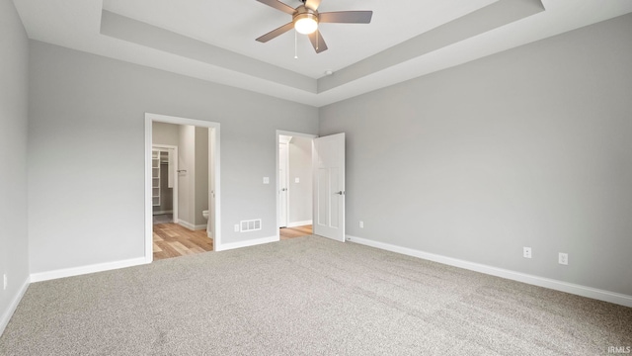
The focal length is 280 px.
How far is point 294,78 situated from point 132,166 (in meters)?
2.71

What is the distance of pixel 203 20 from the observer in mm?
3117

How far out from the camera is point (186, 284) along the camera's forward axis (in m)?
3.05

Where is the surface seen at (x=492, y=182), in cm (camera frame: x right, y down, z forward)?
(213, 5, 339)

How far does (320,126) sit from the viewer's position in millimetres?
5820

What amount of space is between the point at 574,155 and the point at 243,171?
4.29m

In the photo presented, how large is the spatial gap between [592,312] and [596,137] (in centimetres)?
160

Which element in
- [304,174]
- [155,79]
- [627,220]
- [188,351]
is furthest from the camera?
[304,174]

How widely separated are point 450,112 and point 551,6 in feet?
4.84

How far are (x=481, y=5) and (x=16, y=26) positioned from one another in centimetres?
442

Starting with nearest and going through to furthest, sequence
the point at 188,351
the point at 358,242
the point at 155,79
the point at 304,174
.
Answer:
the point at 188,351, the point at 155,79, the point at 358,242, the point at 304,174

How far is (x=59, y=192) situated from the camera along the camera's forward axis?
3199 mm

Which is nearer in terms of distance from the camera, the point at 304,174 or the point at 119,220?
the point at 119,220

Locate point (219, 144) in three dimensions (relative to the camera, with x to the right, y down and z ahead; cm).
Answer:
(-154, -53, 448)

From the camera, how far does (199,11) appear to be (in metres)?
2.95

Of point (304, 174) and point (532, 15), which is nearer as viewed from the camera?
point (532, 15)

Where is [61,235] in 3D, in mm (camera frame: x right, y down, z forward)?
(-2914, 662, 3207)

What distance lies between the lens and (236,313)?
237 centimetres

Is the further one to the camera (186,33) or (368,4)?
(186,33)

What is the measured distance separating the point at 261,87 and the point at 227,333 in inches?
145

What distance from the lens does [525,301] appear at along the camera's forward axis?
2.65 m

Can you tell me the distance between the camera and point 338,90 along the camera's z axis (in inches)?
187

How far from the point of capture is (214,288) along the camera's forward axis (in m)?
2.94
